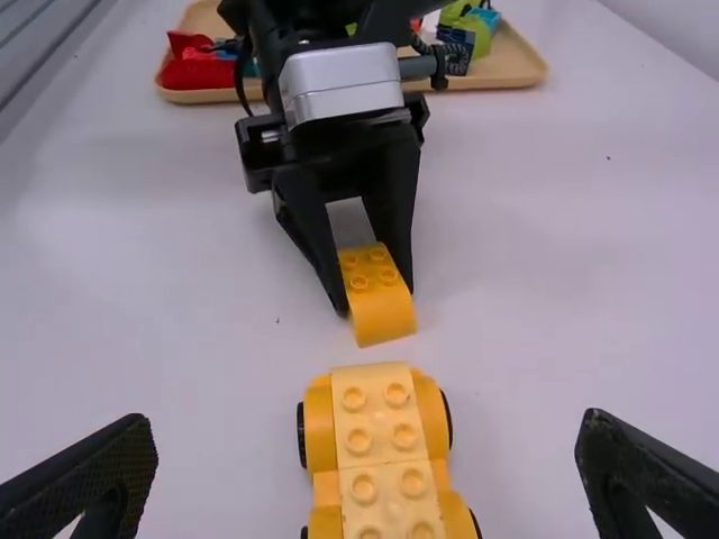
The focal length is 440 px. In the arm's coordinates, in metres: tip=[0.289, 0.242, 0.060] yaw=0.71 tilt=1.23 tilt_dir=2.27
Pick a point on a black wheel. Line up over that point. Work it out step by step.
Black wheel: at (300, 404)
Where the gripper would land: (361, 517)
Offset right in the image ≈ -0.025 m
Offset up in the image ≈ 0.046 m
Image right, in the arm's axes = (cos(yaw), sin(yaw)) = (cos(0.71), sin(0.71)) = (0.758, 0.652)
Image up, in the arm's axes = (-sin(yaw), cos(yaw)) = (-0.652, 0.758)
Move = offset right × image right + offset up × image up = -0.025 × (0.758, 0.652) + 0.046 × (-0.652, 0.758) = (-0.049, 0.019) m
Goal = tip + move = (0.289, 0.242) + (-0.049, 0.019) = (0.240, 0.261) m
Length of the move = √((-0.049)² + 0.019²) = 0.053 m
Lined up already (within 0.02 m)? 0.053 ≥ 0.02, so no
